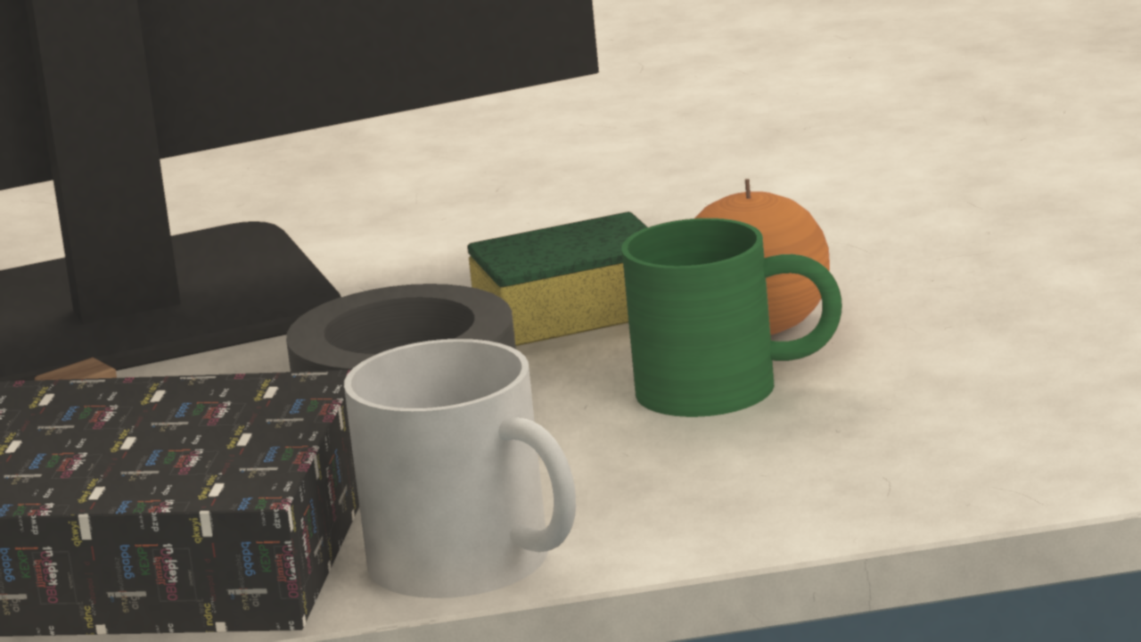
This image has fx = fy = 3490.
### Calculate the distance from the spot at (155, 371) to the mug at (711, 316). Use metres. Just the number.
0.3

### Which has the larger distance to the camera, the spot at (534, 292) or the spot at (1014, 577)?
spot at (534, 292)

### Estimate how far the spot at (151, 487) lies from the sponge at (558, 275) in the physical scene. Use metres. Just the number.
0.3

### Give the depth of the sponge at (558, 275) relative to the camera. Use metres. Just the number.
1.8

### The spot at (225, 572) closer than the spot at (155, 371)? (Y/N)
Y

### What's the distance from my viewpoint to the mug at (711, 316)? Use metres. Just the number.
1.7

